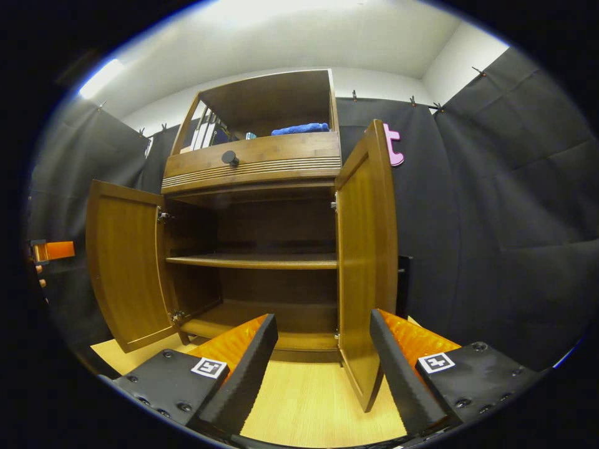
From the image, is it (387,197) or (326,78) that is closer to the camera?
(387,197)

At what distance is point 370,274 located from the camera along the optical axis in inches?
9.28

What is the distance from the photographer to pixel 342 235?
0.436 metres

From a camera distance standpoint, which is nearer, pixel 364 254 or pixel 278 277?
pixel 364 254

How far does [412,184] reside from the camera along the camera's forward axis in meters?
0.889

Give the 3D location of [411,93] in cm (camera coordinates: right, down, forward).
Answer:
(80.2, -113.4, 101.6)

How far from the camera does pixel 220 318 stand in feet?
2.144

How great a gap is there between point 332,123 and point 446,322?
1173 millimetres

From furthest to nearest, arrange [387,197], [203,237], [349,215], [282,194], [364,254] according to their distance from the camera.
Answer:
[203,237], [282,194], [349,215], [364,254], [387,197]

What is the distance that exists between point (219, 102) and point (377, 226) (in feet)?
3.285

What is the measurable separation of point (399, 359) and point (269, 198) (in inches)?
25.96

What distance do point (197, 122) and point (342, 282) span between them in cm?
137.0

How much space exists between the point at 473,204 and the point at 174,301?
1.359 meters

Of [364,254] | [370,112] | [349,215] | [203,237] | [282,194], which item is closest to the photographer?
[364,254]

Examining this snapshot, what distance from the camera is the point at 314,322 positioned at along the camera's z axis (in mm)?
647

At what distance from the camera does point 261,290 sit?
857mm

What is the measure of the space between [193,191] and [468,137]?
131.2 cm

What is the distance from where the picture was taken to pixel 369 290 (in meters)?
0.242

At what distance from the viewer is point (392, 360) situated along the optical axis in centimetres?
7.1

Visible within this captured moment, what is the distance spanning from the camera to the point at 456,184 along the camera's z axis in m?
0.822

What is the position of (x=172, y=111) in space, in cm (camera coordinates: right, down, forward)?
(-108.5, -105.5, 115.3)

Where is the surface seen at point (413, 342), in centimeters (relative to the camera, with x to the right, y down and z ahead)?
(6.3, 7.6, 8.1)

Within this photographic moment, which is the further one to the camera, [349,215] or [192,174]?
[192,174]
